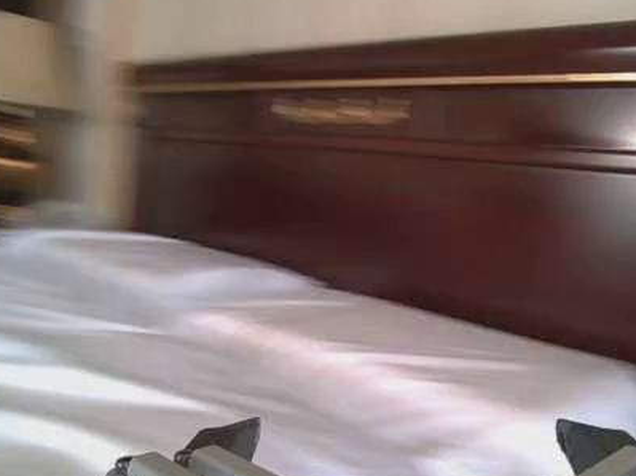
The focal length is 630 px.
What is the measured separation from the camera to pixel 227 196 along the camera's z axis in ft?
5.739

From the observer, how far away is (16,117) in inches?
92.66

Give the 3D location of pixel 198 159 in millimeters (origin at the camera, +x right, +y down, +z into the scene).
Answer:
(-337, -220, 1845)

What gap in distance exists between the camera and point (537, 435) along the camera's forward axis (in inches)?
24.57

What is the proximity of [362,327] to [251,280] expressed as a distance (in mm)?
496

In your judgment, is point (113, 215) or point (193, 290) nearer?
point (193, 290)

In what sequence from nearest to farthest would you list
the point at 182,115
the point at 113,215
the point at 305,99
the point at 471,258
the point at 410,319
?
the point at 410,319
the point at 471,258
the point at 305,99
the point at 182,115
the point at 113,215

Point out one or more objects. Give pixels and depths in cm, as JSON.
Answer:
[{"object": "dark headboard", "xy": [515, 220], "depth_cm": 110.9}]

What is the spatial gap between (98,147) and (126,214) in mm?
405

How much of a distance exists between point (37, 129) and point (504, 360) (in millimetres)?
2107

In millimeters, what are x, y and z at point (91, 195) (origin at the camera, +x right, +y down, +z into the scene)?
(-837, -155, 2433)

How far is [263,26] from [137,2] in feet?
2.285

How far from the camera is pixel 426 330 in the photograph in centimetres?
97.5

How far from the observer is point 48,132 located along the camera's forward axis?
8.309 ft

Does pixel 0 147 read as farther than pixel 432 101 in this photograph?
Yes

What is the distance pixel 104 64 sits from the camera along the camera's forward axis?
235.6cm

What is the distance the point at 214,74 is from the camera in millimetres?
1750

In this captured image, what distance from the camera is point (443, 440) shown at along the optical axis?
66.9cm
